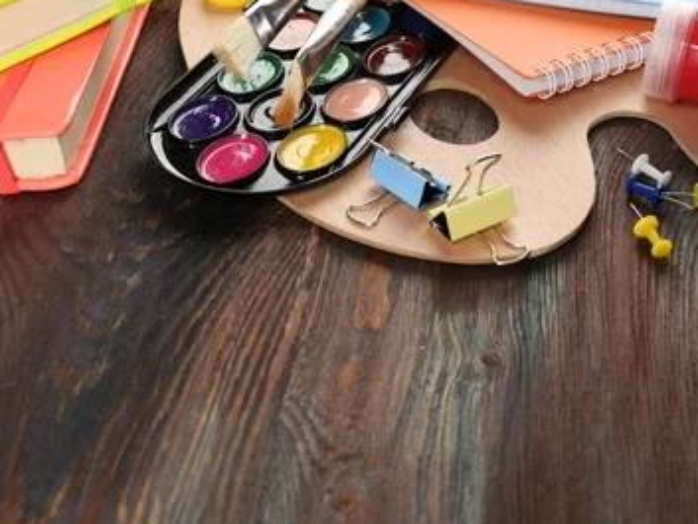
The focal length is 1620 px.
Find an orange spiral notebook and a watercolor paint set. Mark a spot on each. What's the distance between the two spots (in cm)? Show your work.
Orange spiral notebook: at (534, 38), depth ~ 75.5 cm
Watercolor paint set: at (329, 117), depth ~ 73.0 cm
Difference across the image ~ 10.2 cm
Depth difference = 75.5 - 73.0 = 2.5 cm
Distance = sqrt(difference across the image**2 + depth difference**2) = sqrt(10.2**2 + 2.5**2) = 10.5 cm
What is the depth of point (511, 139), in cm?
72.5
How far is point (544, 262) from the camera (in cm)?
68.2
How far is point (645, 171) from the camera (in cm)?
70.7
